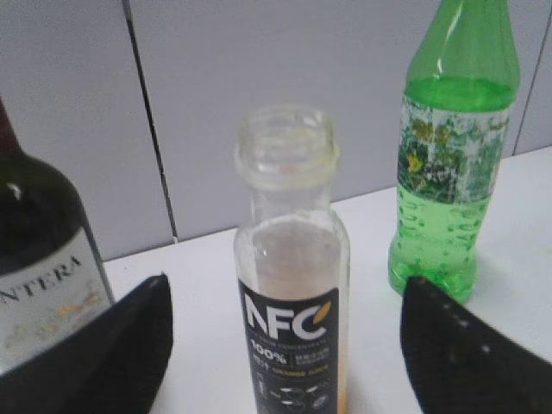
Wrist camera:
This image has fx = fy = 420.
Estimate how far from the lens the bottle near (291, 285) is.
17 cm
How far is it from the bottle near (291, 285) over to the surface at (311, 28)?
28 cm
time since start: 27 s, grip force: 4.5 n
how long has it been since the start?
27 s
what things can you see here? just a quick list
dark bottle, clear bottle, green bottle, gripper fingers
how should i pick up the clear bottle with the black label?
grip gently around the body, keep upright
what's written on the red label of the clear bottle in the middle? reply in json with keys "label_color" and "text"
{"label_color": "black, not red", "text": "NFC"}
Need depth of the surface at (504, 307) from the camera.
32 cm
